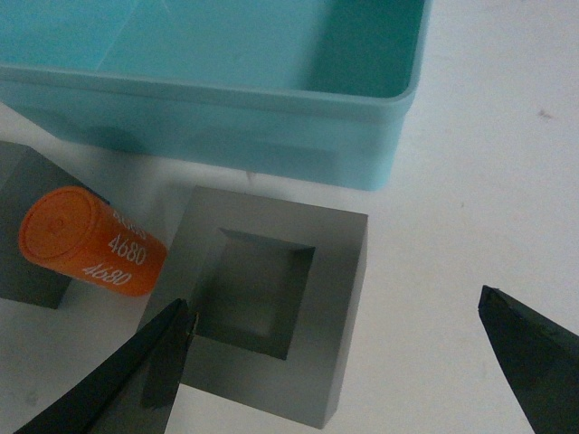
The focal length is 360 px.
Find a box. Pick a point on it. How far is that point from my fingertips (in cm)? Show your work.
Where the fingertips would meet: pixel (318, 302), depth ≈ 10.0 cm
Box: pixel (268, 270), depth ≈ 17.0 cm
Ahead = object depth - fingertip depth = 17.0 - 10.0 = 7.0 cm
Right of the fingertips ≈ -1.8 cm
Down from the fingertips ≈ 0.1 cm
Distance = √(ahead² + right² + down²) = √(7.0² + (-1.8)² + 0.1²) = 7.2 cm
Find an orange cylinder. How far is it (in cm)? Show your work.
Pixel: (73, 235)
Edge pixels: (79, 279), (107, 204)
Size in pixels = √((107 - 79)² + (279 - 204)²) = 80 px
True size ≈ 4.5 cm
Depth = focal length × true size / size in pixels = 360 × 4.5 / 80 = 20.2 cm
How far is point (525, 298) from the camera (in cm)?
21.4
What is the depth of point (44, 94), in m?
0.241
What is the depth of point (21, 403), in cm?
24.0
